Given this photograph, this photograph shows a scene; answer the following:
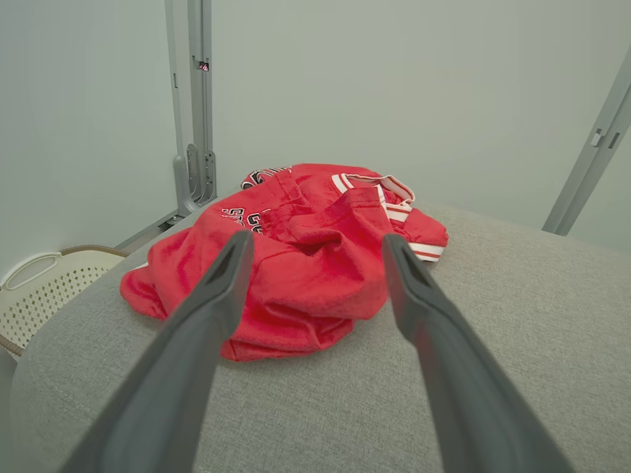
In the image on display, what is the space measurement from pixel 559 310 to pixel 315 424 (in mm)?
260

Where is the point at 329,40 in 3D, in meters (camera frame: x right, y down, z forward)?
(0.032, -0.445, 0.709)

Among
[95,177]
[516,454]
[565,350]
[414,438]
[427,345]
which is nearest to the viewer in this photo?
[516,454]

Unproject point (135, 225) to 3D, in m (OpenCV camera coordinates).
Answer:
(-0.446, -0.027, 0.772)

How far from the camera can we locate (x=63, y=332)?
249 millimetres

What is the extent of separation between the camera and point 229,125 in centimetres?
89.0

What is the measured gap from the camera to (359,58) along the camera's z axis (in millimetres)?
710

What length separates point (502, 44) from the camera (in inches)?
24.45

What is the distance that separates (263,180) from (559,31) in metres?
0.646

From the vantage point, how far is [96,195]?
24.97 inches

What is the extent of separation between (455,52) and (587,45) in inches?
9.16

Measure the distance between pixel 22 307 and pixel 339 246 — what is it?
1.975 feet

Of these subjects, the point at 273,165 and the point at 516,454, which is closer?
the point at 516,454

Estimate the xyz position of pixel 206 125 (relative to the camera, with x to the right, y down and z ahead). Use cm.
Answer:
(-31.3, -32.0, 89.7)

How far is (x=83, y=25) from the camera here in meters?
0.507

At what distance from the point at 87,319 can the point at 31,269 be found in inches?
16.31

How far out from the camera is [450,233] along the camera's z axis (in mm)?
417

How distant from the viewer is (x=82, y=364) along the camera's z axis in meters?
0.229

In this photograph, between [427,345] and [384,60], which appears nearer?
[427,345]

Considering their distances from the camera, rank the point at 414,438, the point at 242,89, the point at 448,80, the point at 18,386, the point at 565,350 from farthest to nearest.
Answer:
1. the point at 242,89
2. the point at 448,80
3. the point at 565,350
4. the point at 18,386
5. the point at 414,438

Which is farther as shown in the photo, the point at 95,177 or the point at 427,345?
the point at 95,177

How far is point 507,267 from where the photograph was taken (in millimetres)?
364

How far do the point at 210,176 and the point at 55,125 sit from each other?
474 mm
